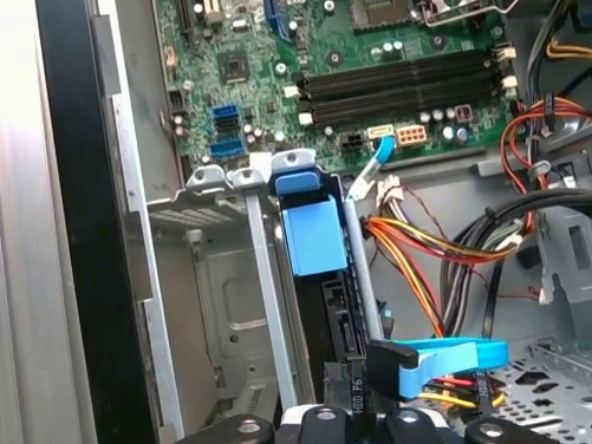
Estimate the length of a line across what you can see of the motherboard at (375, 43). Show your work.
True size ≈ 24.5 cm
Endpoints: (161, 43), (505, 43)
Size in the image = 505 - 161 = 344 px
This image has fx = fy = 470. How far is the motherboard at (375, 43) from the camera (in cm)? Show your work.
Distance = focal length × true size / size in the image = 470 × 24.5 / 344 = 33.5 cm
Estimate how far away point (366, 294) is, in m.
0.19
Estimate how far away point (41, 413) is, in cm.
32.4
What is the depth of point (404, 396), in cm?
14.0
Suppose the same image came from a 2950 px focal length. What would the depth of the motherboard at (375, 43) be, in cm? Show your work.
Distance = focal length × true size / size in the image = 2950 × 24.5 / 344 = 210.1 cm
